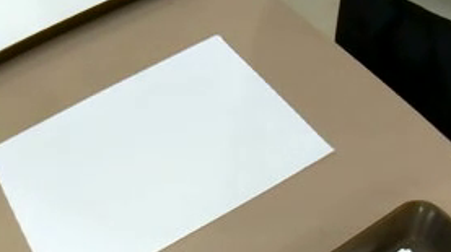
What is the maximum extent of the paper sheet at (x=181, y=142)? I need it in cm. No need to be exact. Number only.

29

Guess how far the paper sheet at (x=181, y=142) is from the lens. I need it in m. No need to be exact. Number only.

0.58

